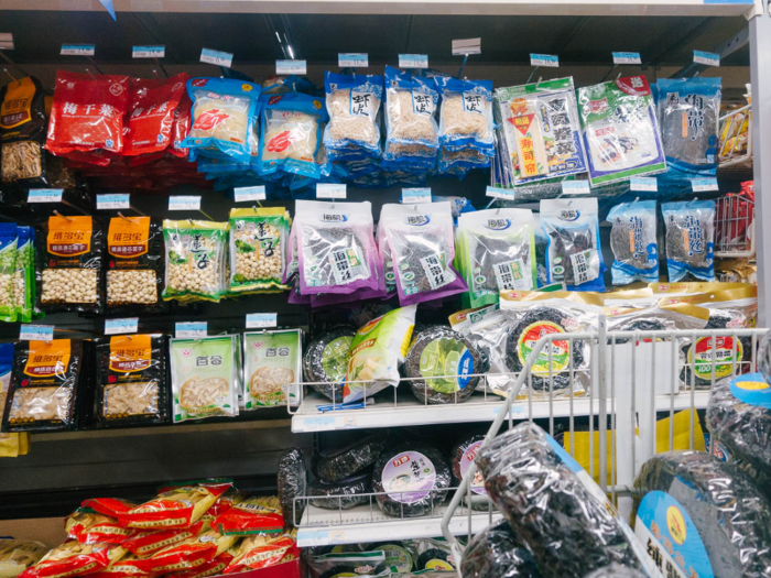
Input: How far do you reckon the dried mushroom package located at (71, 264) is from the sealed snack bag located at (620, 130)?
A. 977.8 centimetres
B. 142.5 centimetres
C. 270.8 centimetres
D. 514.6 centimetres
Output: B.
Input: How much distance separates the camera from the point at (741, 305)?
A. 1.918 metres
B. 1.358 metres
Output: B.
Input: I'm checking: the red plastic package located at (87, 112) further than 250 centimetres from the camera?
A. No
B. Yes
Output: A.
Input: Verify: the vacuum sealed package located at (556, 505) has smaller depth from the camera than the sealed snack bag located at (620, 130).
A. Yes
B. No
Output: A.
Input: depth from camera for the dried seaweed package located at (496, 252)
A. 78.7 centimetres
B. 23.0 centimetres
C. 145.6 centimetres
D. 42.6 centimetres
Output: C.
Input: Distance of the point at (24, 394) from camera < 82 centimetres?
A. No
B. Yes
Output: A.
